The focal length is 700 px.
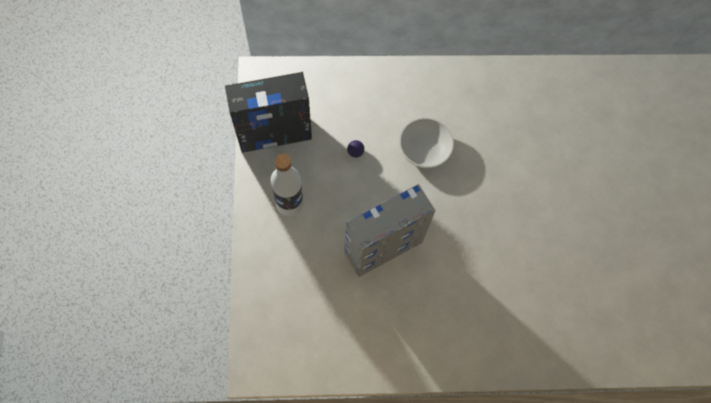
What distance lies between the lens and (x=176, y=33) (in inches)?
94.20

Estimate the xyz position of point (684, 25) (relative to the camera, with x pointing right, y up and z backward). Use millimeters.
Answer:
(901, 481, -1918)

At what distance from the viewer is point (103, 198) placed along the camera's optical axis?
2.18 meters

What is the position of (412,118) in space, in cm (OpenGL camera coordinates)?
(13.1, 19.1, -162.0)

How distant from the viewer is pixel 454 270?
4.912ft

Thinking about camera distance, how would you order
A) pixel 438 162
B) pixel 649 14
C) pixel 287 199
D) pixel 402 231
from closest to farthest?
pixel 402 231 < pixel 287 199 < pixel 438 162 < pixel 649 14

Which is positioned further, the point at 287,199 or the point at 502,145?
the point at 502,145

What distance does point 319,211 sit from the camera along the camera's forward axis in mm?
1534

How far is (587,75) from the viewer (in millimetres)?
1675

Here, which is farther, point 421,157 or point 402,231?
point 421,157

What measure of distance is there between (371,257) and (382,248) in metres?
0.04

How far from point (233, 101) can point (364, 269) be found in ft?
1.41

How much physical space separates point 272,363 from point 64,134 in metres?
1.25

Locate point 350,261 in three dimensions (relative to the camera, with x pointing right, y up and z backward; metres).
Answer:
(-0.012, -0.127, -1.488)

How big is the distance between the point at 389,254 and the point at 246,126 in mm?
401

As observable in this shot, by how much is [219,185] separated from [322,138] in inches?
27.97

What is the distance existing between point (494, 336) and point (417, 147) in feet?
1.48

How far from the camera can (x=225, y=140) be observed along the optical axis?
2259mm

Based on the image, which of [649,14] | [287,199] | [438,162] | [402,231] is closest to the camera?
[402,231]

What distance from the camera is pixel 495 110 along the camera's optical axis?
5.361ft

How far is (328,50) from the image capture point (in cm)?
199.0

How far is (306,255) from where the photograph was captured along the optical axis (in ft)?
4.92
